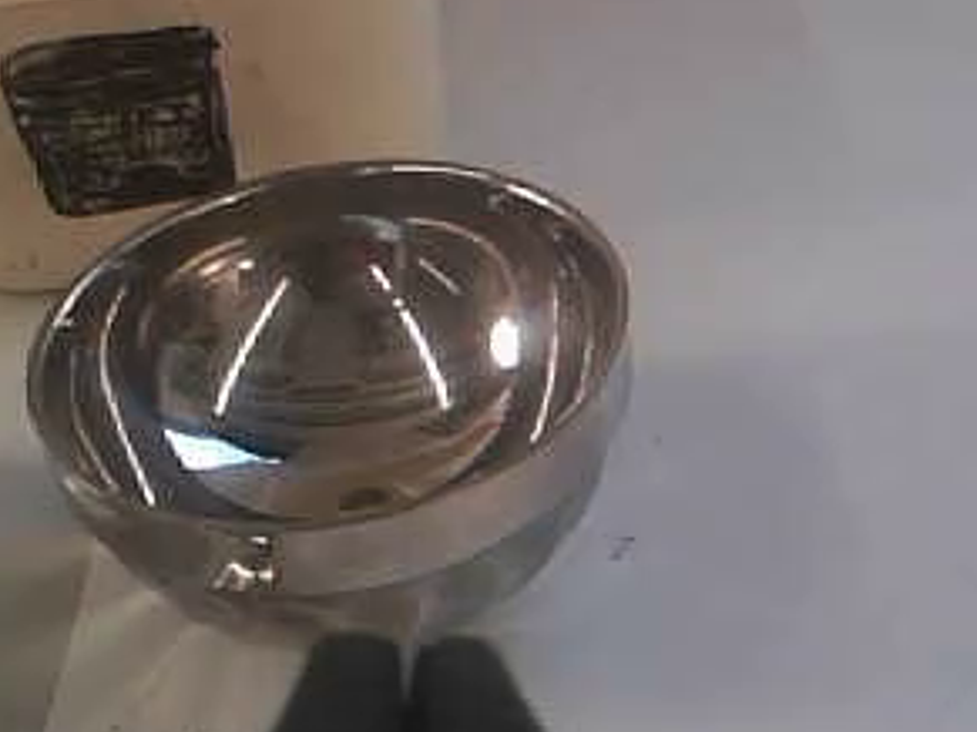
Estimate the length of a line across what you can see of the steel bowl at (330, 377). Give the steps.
True span ≈ 12.1 cm
Edge pixels: (28, 396), (622, 396)
Span in the image = 622 - 28 = 594 px
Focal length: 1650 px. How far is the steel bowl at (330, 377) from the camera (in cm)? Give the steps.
Distance = focal length * true span / span in the image = 1650 * 12.1 / 594 = 33.6 cm
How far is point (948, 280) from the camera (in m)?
0.433
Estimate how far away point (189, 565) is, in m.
0.311
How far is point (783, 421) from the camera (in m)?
0.398
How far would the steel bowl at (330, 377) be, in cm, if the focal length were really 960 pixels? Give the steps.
Distance = focal length * true span / span in the image = 960 * 12.1 / 594 = 19.6 cm
